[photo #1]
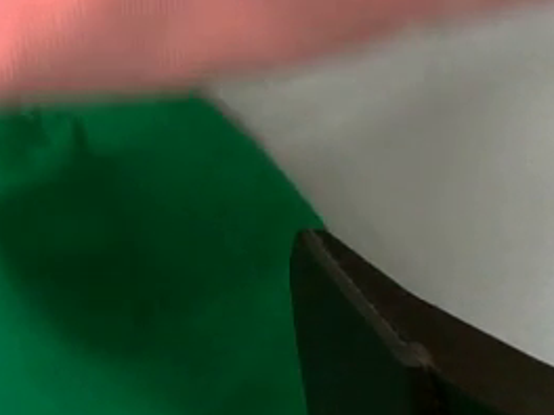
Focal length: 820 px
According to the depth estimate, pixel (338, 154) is 6.8 inches from the camera.
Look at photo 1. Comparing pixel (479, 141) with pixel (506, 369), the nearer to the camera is pixel (506, 369).
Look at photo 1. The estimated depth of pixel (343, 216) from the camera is 6.9 inches.
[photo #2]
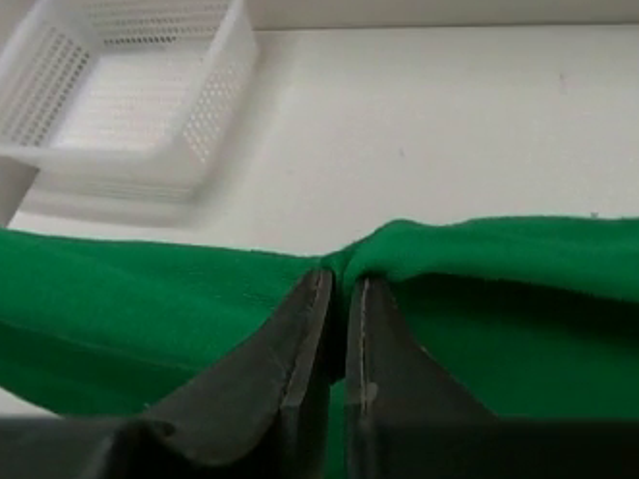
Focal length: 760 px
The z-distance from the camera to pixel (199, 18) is 35.5 inches.
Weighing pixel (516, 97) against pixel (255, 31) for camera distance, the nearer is pixel (516, 97).
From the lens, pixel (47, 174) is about 38.5 inches away.
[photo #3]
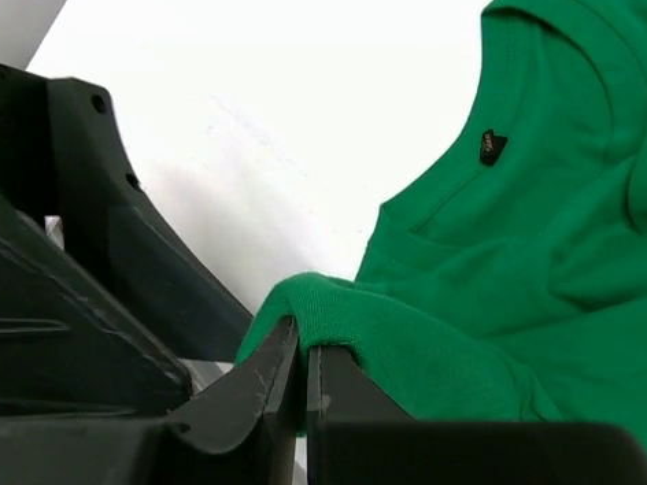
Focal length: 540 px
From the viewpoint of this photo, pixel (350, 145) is 13.6 inches away.
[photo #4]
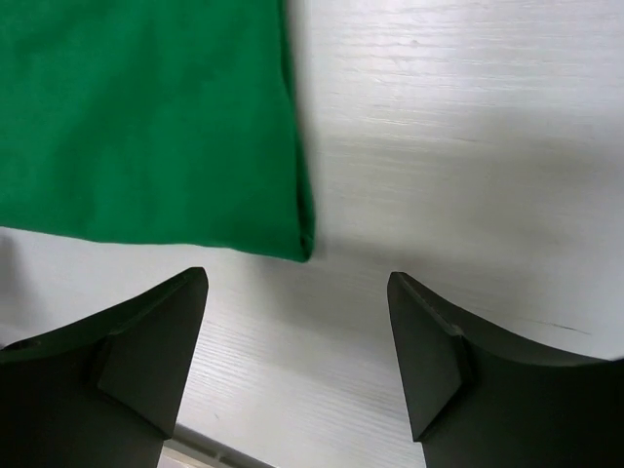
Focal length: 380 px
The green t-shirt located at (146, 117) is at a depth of 6.6 inches.
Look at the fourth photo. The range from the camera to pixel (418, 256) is 5.7 inches.
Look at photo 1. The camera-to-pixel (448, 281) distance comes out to 7.1 inches.
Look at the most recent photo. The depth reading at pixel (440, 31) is 4.4 inches.
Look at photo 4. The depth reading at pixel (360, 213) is 5.8 inches.
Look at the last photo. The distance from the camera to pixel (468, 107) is 4.6 inches.
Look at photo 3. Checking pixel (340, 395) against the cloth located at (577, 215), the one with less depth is pixel (340, 395).
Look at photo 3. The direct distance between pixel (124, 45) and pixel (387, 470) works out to 19.8 inches.
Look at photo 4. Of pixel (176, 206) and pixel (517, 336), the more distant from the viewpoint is pixel (176, 206).
